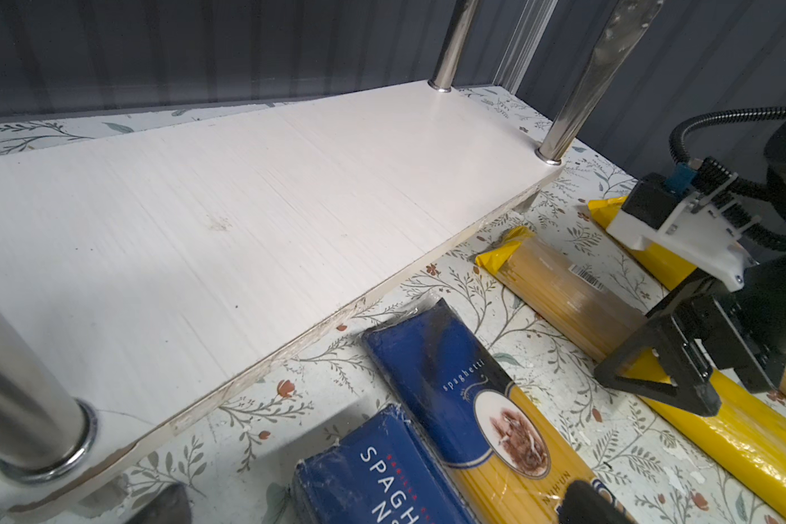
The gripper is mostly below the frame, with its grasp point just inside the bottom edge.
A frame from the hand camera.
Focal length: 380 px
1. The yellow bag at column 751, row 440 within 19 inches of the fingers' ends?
yes
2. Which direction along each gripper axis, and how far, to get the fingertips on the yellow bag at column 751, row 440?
right: 11.1 inches, then down: 5.3 inches, then forward: 5.5 inches
